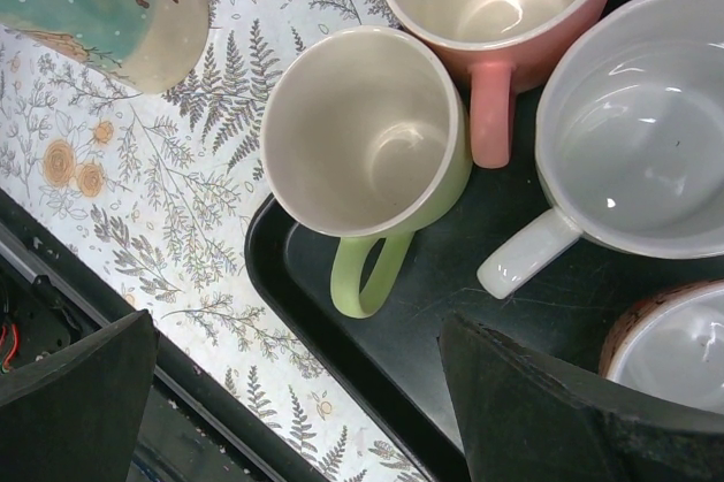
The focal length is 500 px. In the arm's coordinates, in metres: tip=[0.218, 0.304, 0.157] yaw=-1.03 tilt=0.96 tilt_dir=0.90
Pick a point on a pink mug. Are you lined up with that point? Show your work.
Pink mug: pixel (500, 23)
Going straight down, the gripper lands at: (392, 296)
Offset right in the image: about 0.044 m
Offset up in the image: about 0.140 m
Image right, in the arm's axes = (cos(yaw), sin(yaw)) = (cos(-1.03), sin(-1.03)) = (0.515, -0.857)
Image up, in the arm's axes = (-sin(yaw), cos(yaw)) = (0.857, 0.515)
Move = offset right * image right + offset up * image up = 0.044 * (0.515, -0.857) + 0.140 * (0.857, 0.515) = (0.143, 0.034) m
Goal = tip + move = (0.218, 0.304) + (0.143, 0.034) = (0.361, 0.338) m
Length of the move = sqrt(0.143^2 + 0.034^2) = 0.147 m
Lined up (within 0.02 m)? 0.147 >= 0.02, so no
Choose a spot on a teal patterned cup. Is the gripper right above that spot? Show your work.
Teal patterned cup: pixel (127, 23)
Going straight down, the gripper lands at: (392, 296)
Offset right in the image: about -0.153 m
Offset up in the image: about 0.156 m
Image right, in the arm's axes = (cos(yaw), sin(yaw)) = (cos(-1.03), sin(-1.03)) = (0.515, -0.857)
Image up, in the arm's axes = (-sin(yaw), cos(yaw)) = (0.857, 0.515)
Move = offset right * image right + offset up * image up = -0.153 * (0.515, -0.857) + 0.156 * (0.857, 0.515) = (0.055, 0.211) m
Goal = tip + move = (0.218, 0.304) + (0.055, 0.211) = (0.273, 0.515) m
Length of the move = sqrt(0.055^2 + 0.211^2) = 0.218 m
Lined up (within 0.02 m)? 0.218 >= 0.02, so no
